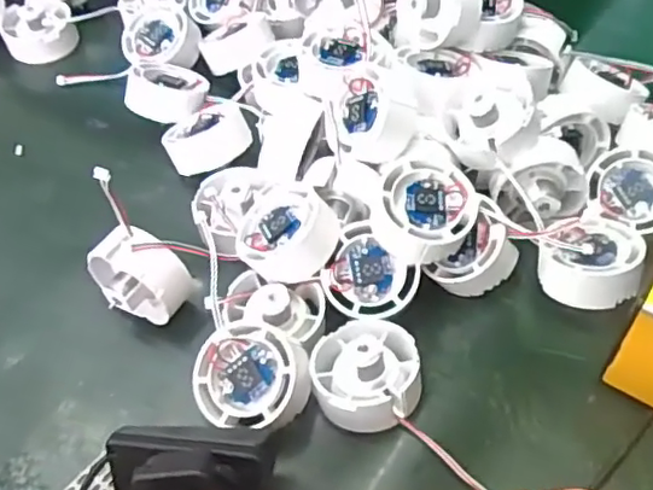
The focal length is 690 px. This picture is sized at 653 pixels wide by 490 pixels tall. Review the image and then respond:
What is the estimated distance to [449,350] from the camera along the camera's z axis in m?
0.37

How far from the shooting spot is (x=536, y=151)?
38.7 cm

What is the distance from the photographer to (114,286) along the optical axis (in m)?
0.38

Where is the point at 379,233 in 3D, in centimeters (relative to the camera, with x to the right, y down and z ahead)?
(2.9, -0.6, 38.0)

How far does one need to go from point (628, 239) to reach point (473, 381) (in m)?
0.12

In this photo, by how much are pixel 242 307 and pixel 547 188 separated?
187 millimetres

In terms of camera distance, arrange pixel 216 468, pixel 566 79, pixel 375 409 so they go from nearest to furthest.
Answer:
pixel 216 468 → pixel 375 409 → pixel 566 79

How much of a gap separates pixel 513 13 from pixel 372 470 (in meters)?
0.30

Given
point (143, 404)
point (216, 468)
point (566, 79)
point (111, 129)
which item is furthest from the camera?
point (111, 129)

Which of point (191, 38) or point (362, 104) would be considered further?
point (191, 38)

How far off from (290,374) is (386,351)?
0.05m

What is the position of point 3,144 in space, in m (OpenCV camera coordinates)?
(-0.230, -0.072, 0.498)

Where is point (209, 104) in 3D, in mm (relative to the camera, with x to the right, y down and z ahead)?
(-81, -98, 481)

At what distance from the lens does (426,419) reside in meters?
0.34

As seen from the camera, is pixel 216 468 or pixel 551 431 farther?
pixel 551 431

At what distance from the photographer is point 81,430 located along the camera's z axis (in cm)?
36.2

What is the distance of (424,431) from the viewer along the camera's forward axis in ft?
1.11

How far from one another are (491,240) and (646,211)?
0.10 meters

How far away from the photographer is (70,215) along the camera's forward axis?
0.45m

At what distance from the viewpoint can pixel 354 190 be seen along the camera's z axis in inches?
15.75

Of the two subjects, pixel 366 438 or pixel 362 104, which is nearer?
pixel 366 438

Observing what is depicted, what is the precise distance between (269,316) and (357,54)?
17.4 centimetres

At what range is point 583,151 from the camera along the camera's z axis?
1.362 feet
